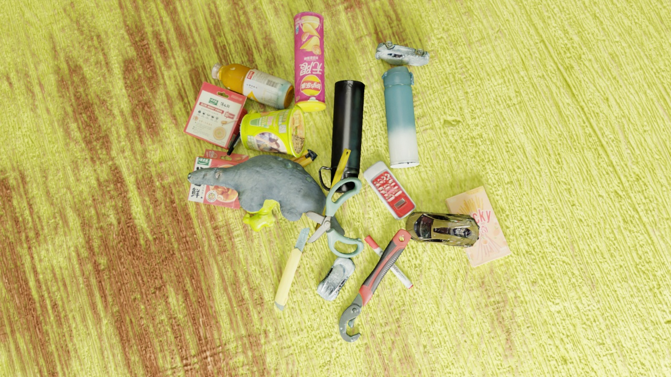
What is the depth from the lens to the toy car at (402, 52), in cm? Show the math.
Edges: (376, 49), (428, 62)
True span across the line of sight ≈ 12.0 cm
Apparent span = √((428 − 376)² + (62 − 49)²) = 54 px
Focal length ≈ 480 px
Distance = focal length × true span / apparent span = 480 × 12.0 / 54 = 106.7 cm
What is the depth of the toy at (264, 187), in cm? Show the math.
Edges: (187, 175), (326, 203)
True span across the line of sight ≈ 30.3 cm
Apparent span = √((326 − 187)² + (203 − 175)²) = 142 px
Distance = focal length × true span / apparent span = 480 × 30.3 / 142 = 102.4 cm
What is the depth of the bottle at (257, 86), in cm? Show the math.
Edges: (211, 69), (292, 98)
True span across the line of sight ≈ 19.7 cm
Apparent span = √((292 − 211)² + (98 − 69)²) = 86 px
Distance = focal length × true span / apparent span = 480 × 19.7 / 86 = 110.0 cm
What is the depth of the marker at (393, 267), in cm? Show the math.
Edges: (366, 236), (411, 287)
True span across the line of sight ≈ 14.9 cm
Apparent span = √((411 − 366)² + (287 − 236)²) = 68 px
Distance = focal length × true span / apparent span = 480 × 14.9 / 68 = 105.2 cm
